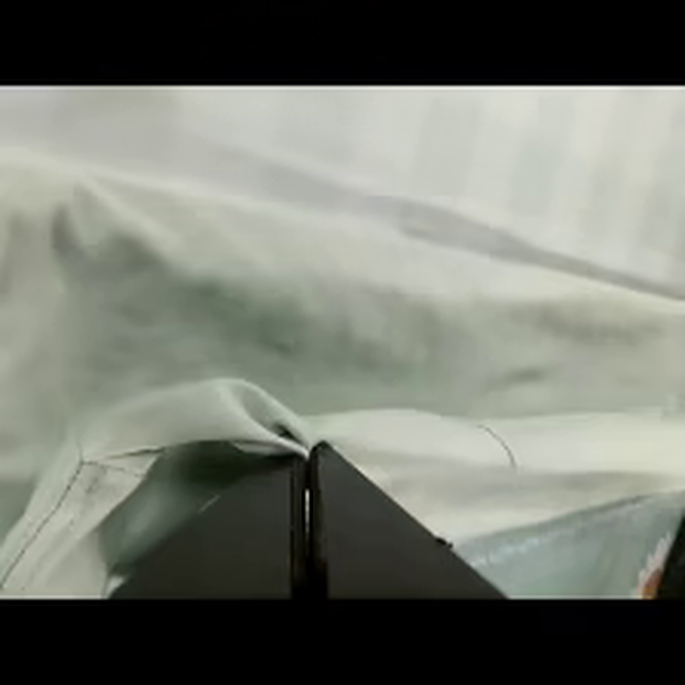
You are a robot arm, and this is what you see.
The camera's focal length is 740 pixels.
1. Say the depth of the spot at pixel column 310, row 175. Give it in mm.
273 mm
2. Tell me: the spot at pixel column 454, row 203 or the spot at pixel column 77, row 139, which is nearer the camera?
the spot at pixel column 77, row 139
3. Distance of the spot at pixel column 515, row 157 from the lens? Give it in mm.
350 mm
4. Work out which of the spot at pixel column 524, row 181 and the spot at pixel column 652, row 136 is closer to the camera.
the spot at pixel column 524, row 181
5. Does the spot at pixel column 506, row 172 sit beyond the 200 mm mark from the camera? (Y/N)
Y
